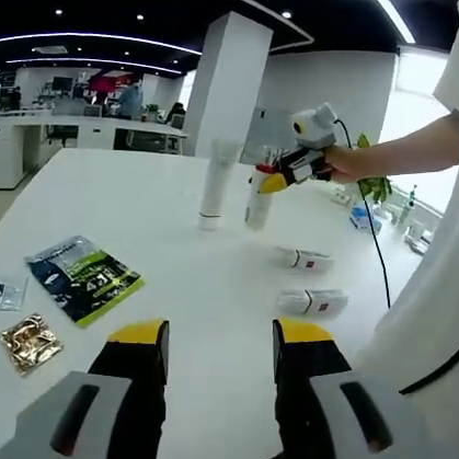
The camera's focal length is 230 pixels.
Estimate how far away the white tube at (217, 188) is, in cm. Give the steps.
Actual size ≈ 18.0 cm
Opposite edges: (210, 229), (227, 141)
Size in the image = sqrt((227 - 210)^2 + (229 - 141)^2) = 90 px
Depth = focal length * actual size / size in the image = 230 * 18.0 / 90 = 46.0 cm
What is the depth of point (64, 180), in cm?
53.1
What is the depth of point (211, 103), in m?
2.613
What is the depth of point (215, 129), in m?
2.796
